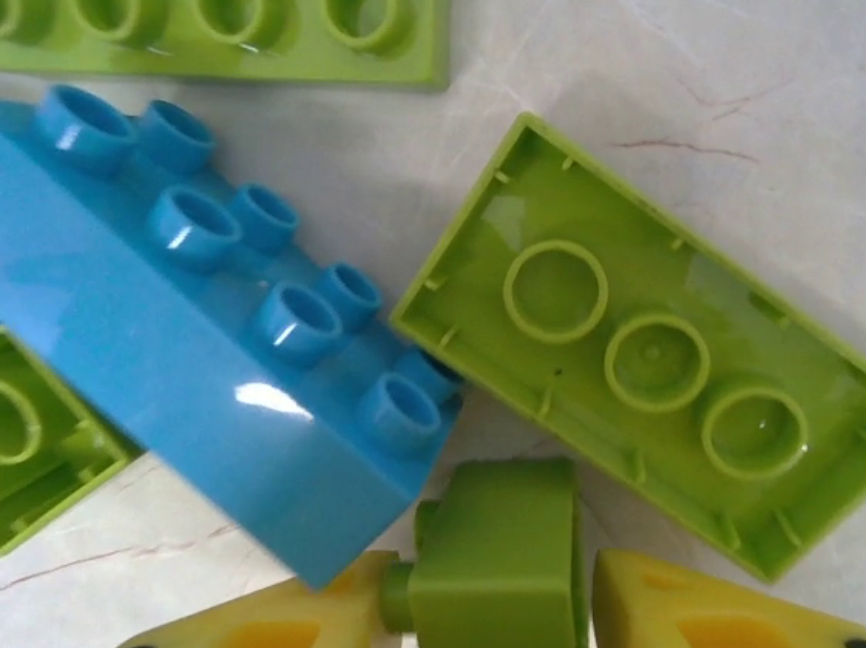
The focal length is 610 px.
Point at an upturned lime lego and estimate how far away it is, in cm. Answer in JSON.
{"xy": [664, 351], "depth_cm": 8.1}
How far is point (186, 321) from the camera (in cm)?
6.4
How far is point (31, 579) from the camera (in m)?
0.122
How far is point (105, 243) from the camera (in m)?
0.063
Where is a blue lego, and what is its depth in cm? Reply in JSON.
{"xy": [201, 366], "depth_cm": 6.6}
